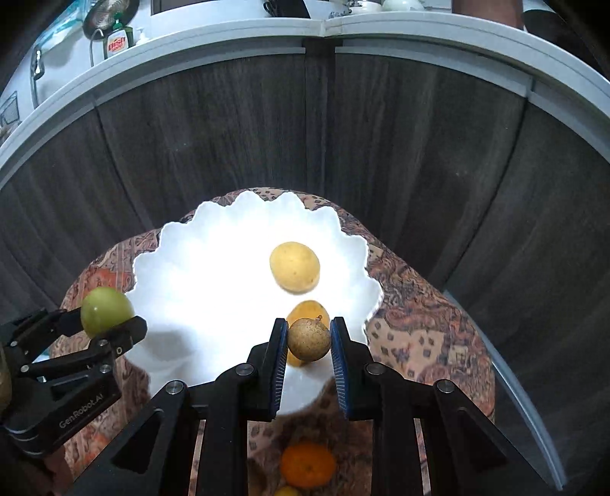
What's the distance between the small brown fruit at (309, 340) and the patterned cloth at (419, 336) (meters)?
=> 0.190 m
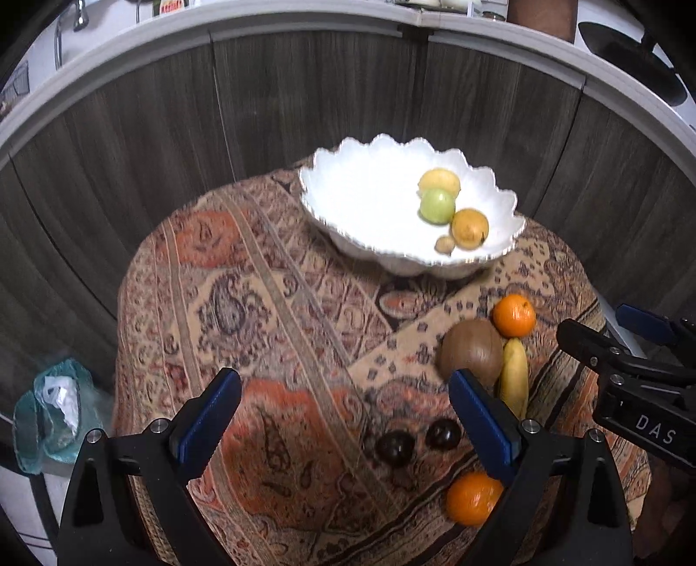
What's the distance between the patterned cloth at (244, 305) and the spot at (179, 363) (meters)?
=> 0.089 m
